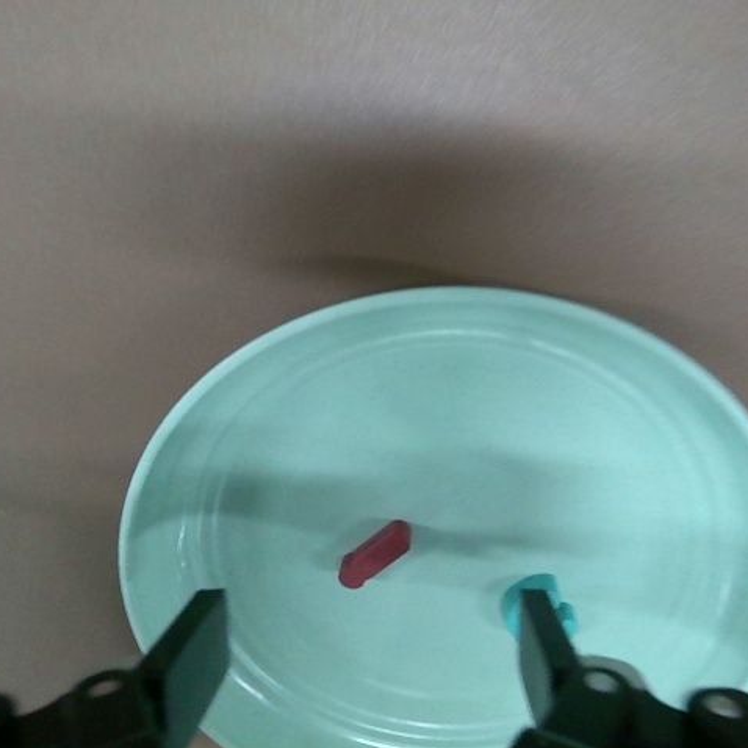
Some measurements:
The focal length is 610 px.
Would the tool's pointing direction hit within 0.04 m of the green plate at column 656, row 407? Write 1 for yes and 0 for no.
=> 0
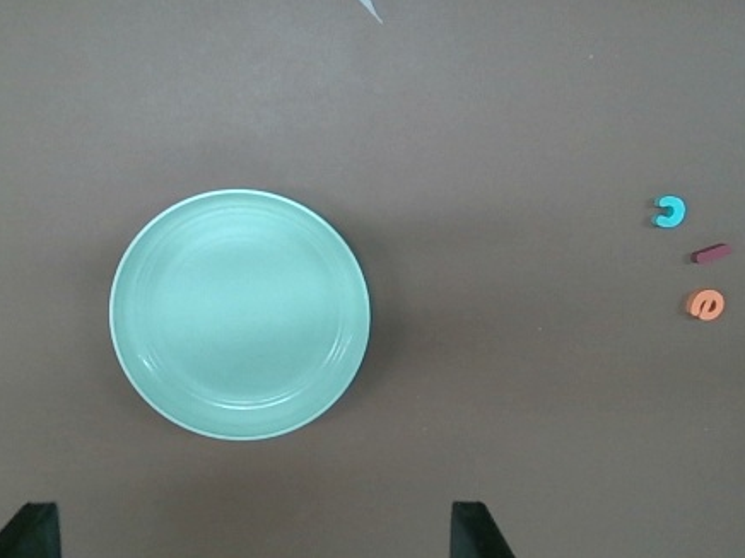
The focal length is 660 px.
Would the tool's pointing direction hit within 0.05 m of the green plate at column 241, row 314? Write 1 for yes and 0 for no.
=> 1
